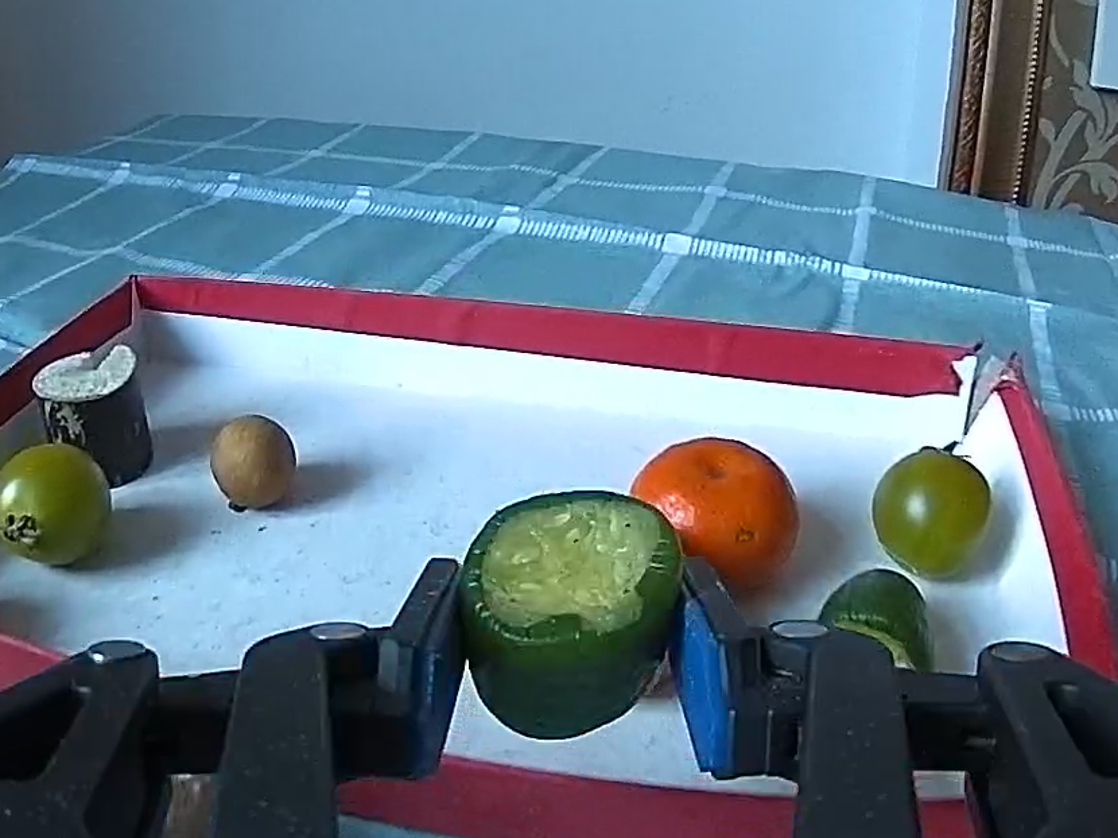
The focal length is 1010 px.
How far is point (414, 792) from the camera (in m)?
0.180
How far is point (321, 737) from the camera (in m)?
0.074
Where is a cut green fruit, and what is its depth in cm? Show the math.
Position in the image: (573, 578)
Opposite edges: (571, 493), (571, 736)
Span in the image = 736 - 493 = 243 px
True span ~ 3.3 cm
Depth = focal length * true span / span in the image = 1010 * 3.3 / 243 = 13.7 cm
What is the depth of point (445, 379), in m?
0.349
